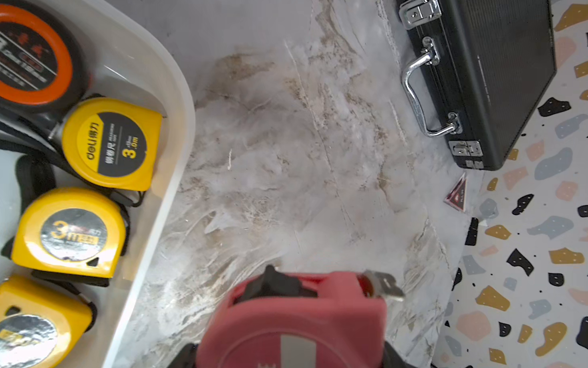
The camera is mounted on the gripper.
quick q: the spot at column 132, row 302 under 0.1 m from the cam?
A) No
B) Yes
A
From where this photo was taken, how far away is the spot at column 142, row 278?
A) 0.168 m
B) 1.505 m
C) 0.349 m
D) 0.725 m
A
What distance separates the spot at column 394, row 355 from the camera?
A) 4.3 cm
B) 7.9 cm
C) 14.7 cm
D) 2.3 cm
B
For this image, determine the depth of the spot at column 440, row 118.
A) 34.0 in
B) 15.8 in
B
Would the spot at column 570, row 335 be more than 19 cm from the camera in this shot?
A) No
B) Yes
B
